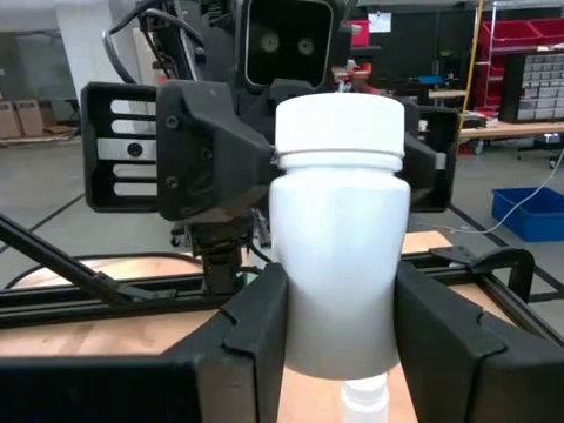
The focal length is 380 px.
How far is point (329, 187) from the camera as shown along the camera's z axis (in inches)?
3.56

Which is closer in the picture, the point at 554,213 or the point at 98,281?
the point at 98,281

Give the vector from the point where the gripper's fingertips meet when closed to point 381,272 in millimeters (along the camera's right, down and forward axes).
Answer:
(10, -4, -14)

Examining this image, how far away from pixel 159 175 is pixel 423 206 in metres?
0.144

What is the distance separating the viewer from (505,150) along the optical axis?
177.03 inches

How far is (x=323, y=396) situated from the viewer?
0.373 metres

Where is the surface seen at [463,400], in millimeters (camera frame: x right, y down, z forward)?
(31, 32, 62)

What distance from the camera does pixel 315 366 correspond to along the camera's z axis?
3.78 inches

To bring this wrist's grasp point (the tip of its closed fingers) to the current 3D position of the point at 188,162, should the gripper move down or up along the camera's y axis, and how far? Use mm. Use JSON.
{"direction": "up", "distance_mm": 40}

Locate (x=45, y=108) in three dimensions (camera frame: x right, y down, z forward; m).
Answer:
(-3.585, -1.562, 5.858)

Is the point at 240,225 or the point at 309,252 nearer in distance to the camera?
the point at 309,252

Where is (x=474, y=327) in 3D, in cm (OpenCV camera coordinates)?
(3.4, 2.0, 6.4)

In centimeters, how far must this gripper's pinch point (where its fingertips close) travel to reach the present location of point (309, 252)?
1.9

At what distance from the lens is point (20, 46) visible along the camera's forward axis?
549.7 centimetres

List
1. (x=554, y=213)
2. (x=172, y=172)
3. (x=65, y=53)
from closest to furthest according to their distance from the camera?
(x=172, y=172) < (x=554, y=213) < (x=65, y=53)

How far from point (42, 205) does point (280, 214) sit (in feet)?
13.968

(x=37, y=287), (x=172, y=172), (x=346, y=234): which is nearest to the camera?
(x=346, y=234)

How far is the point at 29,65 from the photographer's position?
5580 millimetres

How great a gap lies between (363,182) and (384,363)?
0.047m

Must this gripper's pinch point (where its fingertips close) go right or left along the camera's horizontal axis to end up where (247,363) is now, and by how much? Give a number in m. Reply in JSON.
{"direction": "left", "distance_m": 0.021}

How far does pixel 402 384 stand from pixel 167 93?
0.357 metres

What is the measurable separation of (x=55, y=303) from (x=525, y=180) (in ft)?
12.965

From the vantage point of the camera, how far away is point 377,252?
93 millimetres

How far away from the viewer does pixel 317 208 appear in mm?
92

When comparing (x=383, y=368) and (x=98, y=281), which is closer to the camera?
(x=383, y=368)

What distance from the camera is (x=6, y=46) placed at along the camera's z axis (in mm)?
5480

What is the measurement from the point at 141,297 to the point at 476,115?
2200 millimetres
